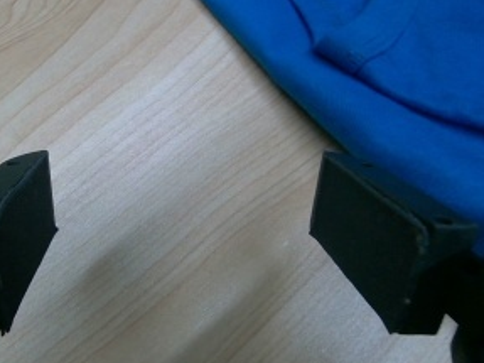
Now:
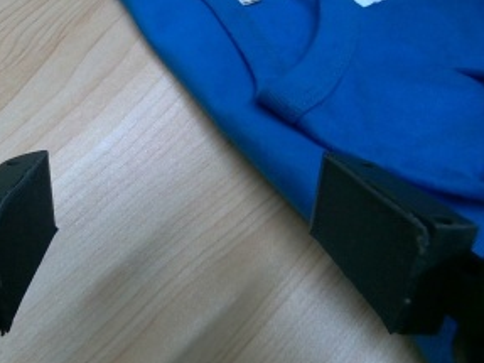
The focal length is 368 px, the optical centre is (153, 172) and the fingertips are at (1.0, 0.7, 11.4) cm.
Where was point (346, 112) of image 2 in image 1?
[409, 63]
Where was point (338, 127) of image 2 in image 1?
[402, 75]
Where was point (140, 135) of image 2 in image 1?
[192, 85]
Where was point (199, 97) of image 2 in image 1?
[253, 49]
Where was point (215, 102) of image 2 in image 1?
[270, 53]
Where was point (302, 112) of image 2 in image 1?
[363, 61]
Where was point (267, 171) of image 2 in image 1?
[325, 120]
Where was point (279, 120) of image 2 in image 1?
[338, 69]
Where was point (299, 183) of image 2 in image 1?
[360, 130]
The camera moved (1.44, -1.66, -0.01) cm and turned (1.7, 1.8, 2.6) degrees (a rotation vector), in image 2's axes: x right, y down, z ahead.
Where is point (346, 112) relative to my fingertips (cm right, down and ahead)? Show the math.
Match in image 1: (409, 63)
Lens distortion: small
With the camera's turn undone = (409, 63) rotated by (-1.7, -1.8, -2.6) degrees = (385, 66)
Disparity in y = 66 - 112 = -46 px
Pixels from centre = 66 - 172 = -106 px
Depth = (focal length * move down - pixels from centre * move ahead) / disparity = (368 * (-1.66) - (-106) * (-0.01)) / (-46) = (-610.88 - 1.06) / (-46) = -611.94 / (-46) = 13.3 cm
Right of the camera = (x - centre x) * depth / focal length = (346 - 153) * 13.3 / 368 = 7.0 cm
Down from the camera = (y - centre y) * depth / focal length = (112 - 172) * 13.3 / 368 = -2.2 cm
Offset = (right, down, depth) - fingertips = (7.0, -2.2, 13.3) - (1.0, 0.7, 11.4) = (6.0, -2.9, 1.9) cm
If I closed now, would that point be between the fingertips? no
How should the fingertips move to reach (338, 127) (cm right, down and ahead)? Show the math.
Match in image 1: (402, 75)
Lens distortion: small
With the camera's turn undone = (402, 75) rotated by (-1.7, -1.8, -2.6) degrees = (379, 78)
Disparity in y = 78 - 127 = -49 px
Pixels from centre = 78 - 172 = -94 px
Depth = (focal length * move down - pixels from centre * move ahead) / disparity = (368 * (-1.66) - (-94) * (-0.01)) / (-49) = (-610.88 - 0.94) / (-49) = -611.82 / (-49) = 12.5 cm
Right of the camera = (x - centre x) * depth / focal length = (338 - 153) * 12.5 / 368 = 6.3 cm
Down from the camera = (y - centre y) * depth / focal length = (127 - 172) * 12.5 / 368 = -1.5 cm
Offset = (right, down, depth) - fingertips = (6.3, -1.5, 12.5) - (1.0, 0.7, 11.4) = (5.3, -2.2, 1.1) cm
If I closed now, would that point be between the fingertips? no
